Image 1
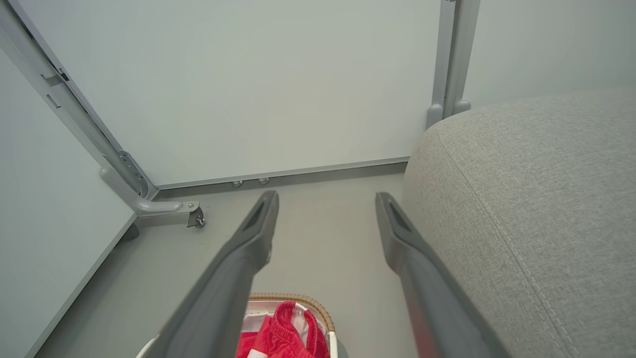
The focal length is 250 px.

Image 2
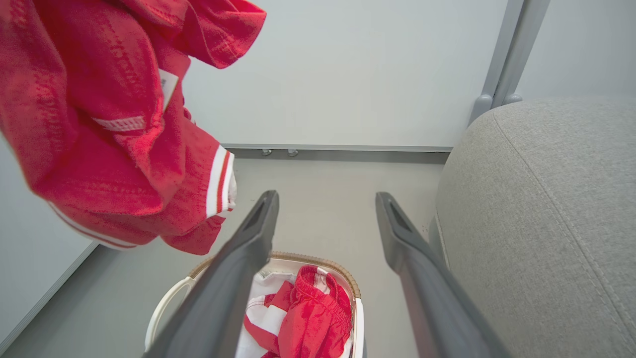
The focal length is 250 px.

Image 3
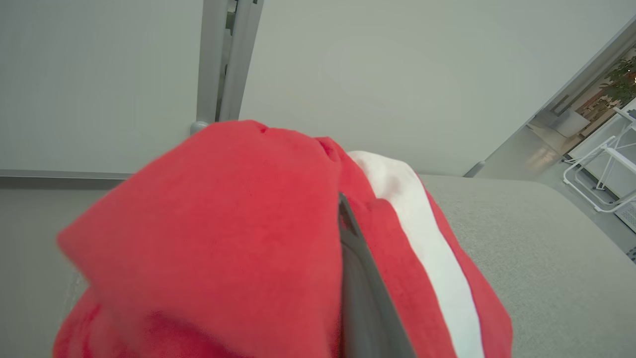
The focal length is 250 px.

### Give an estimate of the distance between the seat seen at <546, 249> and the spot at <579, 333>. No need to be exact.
5 in

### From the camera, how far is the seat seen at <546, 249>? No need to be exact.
13 in

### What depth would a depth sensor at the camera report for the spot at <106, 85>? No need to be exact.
14 in

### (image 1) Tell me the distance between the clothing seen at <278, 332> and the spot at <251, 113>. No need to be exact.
20 in

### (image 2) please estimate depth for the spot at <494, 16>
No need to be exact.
19 in

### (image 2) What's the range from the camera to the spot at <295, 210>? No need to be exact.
26 in

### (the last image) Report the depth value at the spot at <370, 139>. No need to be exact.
25 in

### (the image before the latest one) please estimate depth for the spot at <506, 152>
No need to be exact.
11 in

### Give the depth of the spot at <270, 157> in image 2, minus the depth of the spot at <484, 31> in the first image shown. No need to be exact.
14 in

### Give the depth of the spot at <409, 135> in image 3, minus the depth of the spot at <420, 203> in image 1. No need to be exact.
13 in

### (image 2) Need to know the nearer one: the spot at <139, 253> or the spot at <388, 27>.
the spot at <388, 27>

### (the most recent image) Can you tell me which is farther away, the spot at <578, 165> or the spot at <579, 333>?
the spot at <578, 165>

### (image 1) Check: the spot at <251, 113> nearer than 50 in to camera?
yes

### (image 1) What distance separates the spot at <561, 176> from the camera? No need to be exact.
9 in

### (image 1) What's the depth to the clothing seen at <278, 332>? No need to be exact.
13 in

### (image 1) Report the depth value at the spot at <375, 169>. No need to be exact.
31 in

